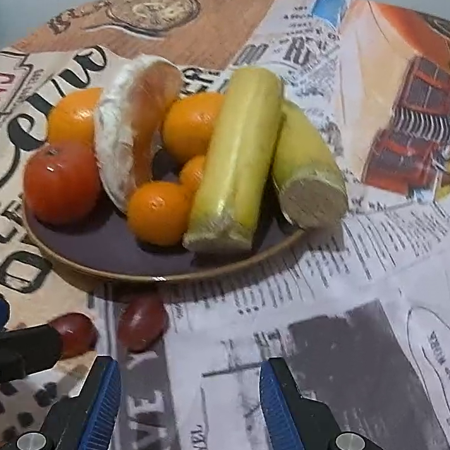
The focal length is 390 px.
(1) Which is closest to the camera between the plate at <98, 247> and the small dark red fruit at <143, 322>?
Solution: the small dark red fruit
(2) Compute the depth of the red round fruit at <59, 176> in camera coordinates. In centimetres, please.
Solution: Roughly 19.9 cm from the viewpoint.
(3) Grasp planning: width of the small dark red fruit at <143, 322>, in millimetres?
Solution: About 27 mm across.
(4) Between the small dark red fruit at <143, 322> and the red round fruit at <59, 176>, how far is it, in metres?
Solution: 0.092 m or so.
